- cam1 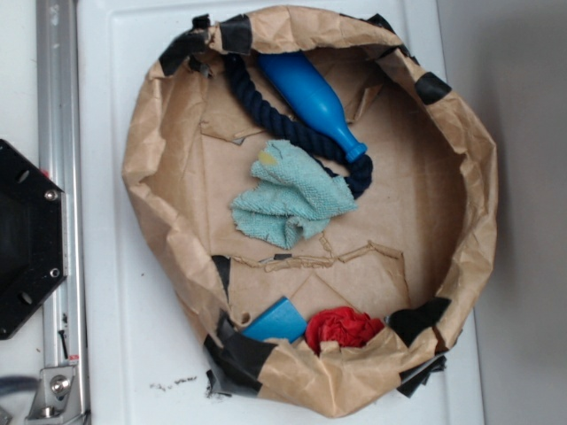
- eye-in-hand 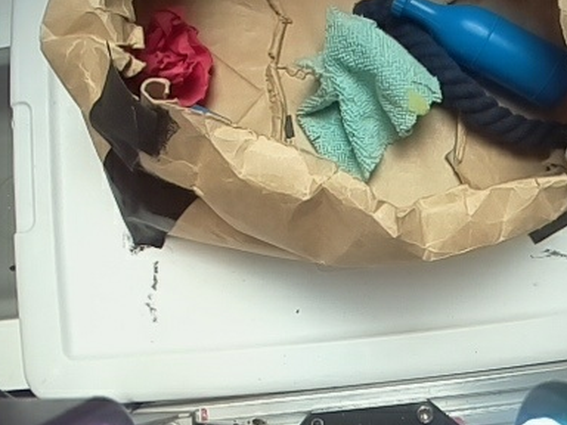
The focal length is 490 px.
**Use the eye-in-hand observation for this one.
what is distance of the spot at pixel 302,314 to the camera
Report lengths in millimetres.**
287

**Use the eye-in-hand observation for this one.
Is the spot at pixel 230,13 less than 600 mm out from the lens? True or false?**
true

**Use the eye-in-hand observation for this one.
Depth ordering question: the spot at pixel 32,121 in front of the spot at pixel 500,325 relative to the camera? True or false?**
false

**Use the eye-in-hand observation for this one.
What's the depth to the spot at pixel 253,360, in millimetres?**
284

